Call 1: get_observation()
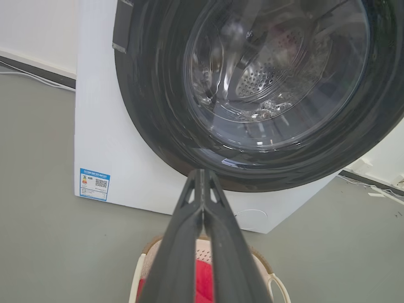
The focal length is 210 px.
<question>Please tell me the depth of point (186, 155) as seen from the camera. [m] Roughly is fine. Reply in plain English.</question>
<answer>Point (186, 155) sits about 0.38 m away.</answer>
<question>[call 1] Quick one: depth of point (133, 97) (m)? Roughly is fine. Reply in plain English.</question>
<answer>Looks like 0.31 m.</answer>
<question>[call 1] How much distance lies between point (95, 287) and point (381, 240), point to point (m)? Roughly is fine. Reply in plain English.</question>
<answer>The distance is about 1.11 m.</answer>
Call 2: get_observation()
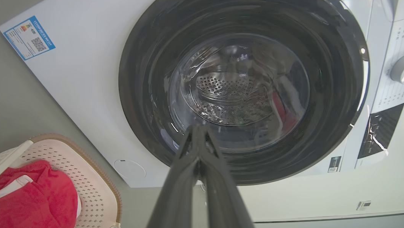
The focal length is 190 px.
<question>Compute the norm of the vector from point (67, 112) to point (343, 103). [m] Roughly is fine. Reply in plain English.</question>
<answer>Around 0.60 m.</answer>
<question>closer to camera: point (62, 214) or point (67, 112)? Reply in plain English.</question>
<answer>Point (62, 214) is the nearer one.</answer>
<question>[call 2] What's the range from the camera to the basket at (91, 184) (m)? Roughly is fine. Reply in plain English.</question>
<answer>It's 0.41 m away.</answer>
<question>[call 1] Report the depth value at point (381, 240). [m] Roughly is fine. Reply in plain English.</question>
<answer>Its depth is about 0.87 m.</answer>
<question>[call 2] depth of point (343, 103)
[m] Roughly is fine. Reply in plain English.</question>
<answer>0.33 m from the camera.</answer>
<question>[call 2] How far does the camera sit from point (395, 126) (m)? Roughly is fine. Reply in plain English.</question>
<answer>Somewhere near 0.41 m.</answer>
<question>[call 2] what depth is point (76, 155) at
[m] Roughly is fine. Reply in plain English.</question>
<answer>It's roughly 0.37 m from the lens.</answer>
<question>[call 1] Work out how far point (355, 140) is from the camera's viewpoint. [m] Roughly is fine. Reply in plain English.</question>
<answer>About 0.37 m.</answer>
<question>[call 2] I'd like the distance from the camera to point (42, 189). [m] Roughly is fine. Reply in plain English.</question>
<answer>0.35 m or so.</answer>
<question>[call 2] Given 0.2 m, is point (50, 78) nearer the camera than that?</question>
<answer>no</answer>
